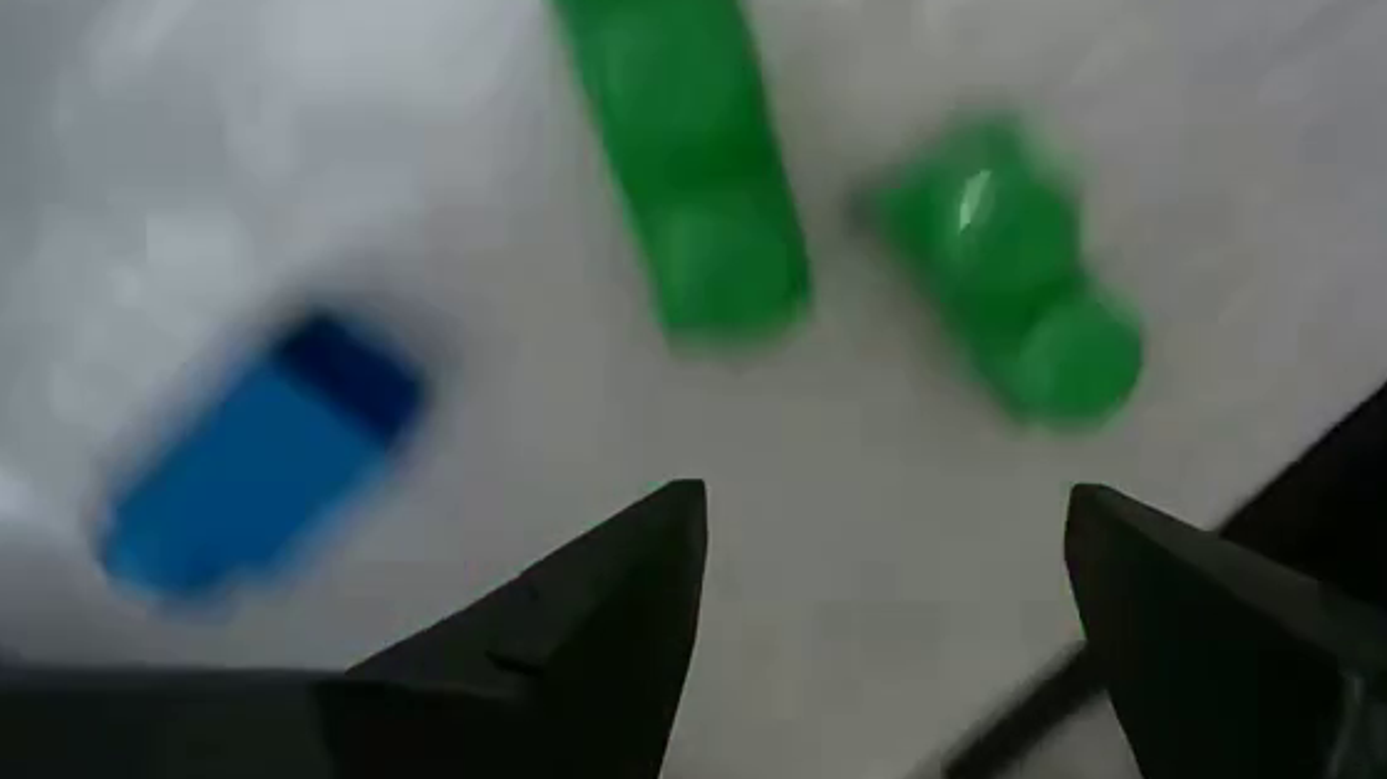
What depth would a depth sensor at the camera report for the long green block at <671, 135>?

4.9 in

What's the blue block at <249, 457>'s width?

1.0 in

